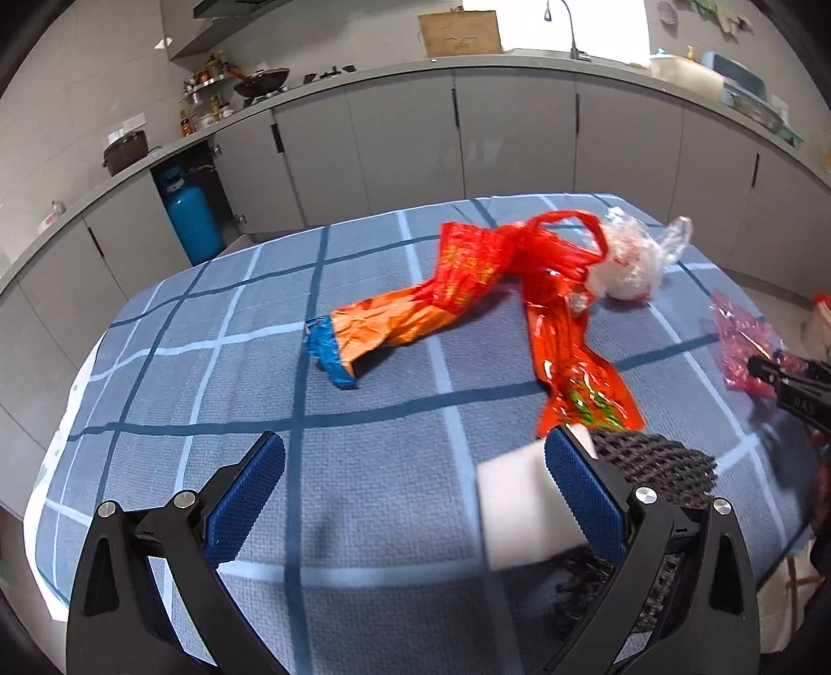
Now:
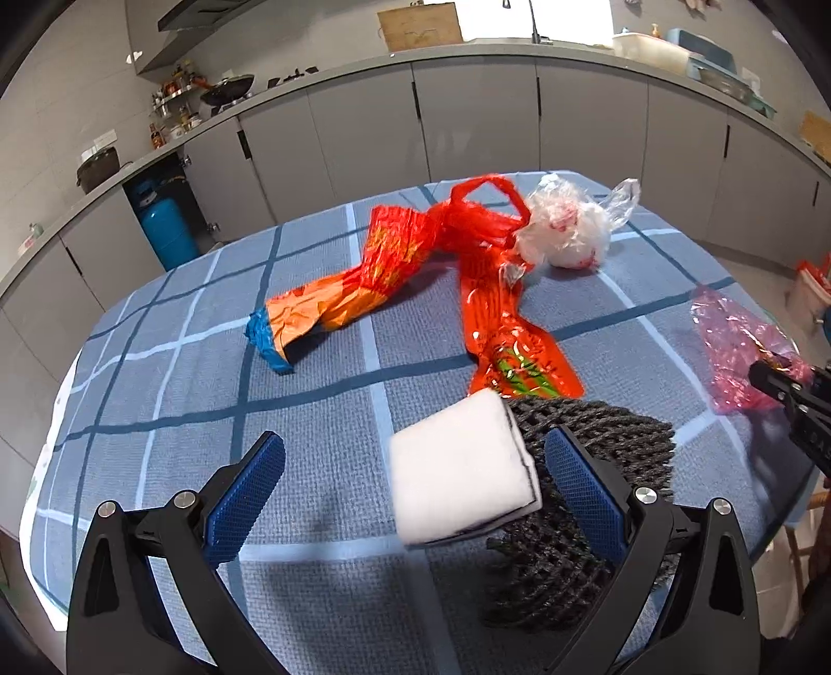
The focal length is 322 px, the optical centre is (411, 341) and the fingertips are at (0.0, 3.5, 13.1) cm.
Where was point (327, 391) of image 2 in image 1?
[396, 411]
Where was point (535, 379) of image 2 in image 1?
[602, 411]
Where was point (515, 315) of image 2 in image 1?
[582, 346]
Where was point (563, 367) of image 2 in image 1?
[626, 400]
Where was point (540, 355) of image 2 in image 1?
[606, 387]
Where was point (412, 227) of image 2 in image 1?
[488, 249]
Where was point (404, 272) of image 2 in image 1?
[477, 293]
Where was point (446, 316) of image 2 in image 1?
[513, 341]
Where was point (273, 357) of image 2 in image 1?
[338, 371]
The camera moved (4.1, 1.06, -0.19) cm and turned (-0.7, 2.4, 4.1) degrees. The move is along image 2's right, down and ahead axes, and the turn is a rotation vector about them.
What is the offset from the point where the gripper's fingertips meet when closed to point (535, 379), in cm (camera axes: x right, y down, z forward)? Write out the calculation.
Same point in image 1: (602, 411)
Lens distortion: too large to triangulate
Depth ≈ 17.5 cm
Right of the camera ≈ 7.2 cm
Down from the camera ≈ 2.2 cm
From the fingertips = (right, down, depth) - fingertips = (7.2, 2.2, 17.5) - (0.0, 3.5, 13.1) = (7.2, -1.3, 4.4) cm
Is that point where the fingertips would close? no
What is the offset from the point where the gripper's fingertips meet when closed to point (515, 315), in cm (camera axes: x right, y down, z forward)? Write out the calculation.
Same point in image 1: (582, 346)
Lens distortion: too large to triangulate
Depth ≈ 20.6 cm
Right of the camera ≈ 6.9 cm
Down from the camera ≈ -1.7 cm
From the fingertips = (right, down, depth) - fingertips = (6.9, -1.7, 20.6) - (0.0, 3.5, 13.1) = (6.9, -5.2, 7.5) cm
Is that point where the fingertips would close? no
